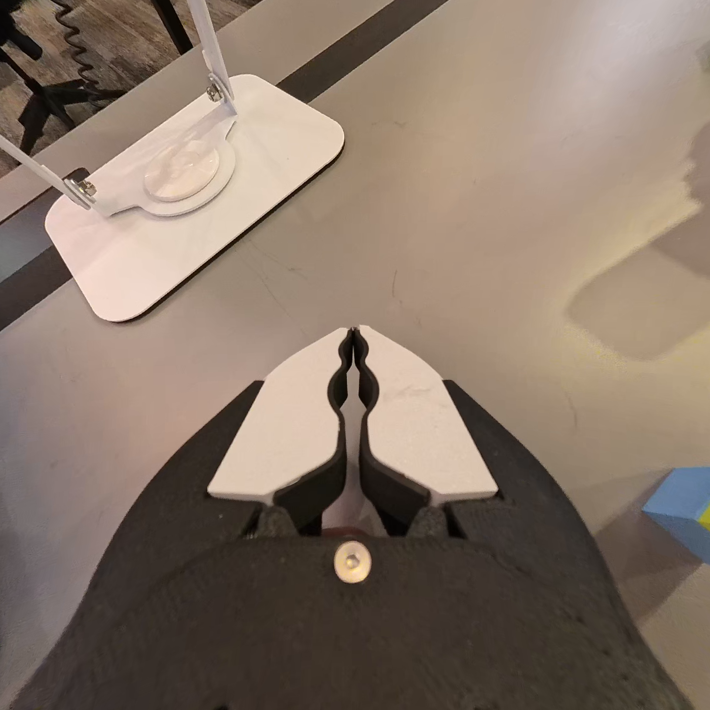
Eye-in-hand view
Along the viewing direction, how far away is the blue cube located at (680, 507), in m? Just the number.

0.108

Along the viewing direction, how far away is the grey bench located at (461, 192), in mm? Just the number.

197

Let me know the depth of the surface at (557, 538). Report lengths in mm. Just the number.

56

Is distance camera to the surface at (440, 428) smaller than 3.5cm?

No

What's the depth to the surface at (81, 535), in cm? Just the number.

15.9

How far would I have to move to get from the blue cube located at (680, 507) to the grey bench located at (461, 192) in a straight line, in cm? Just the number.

19.2

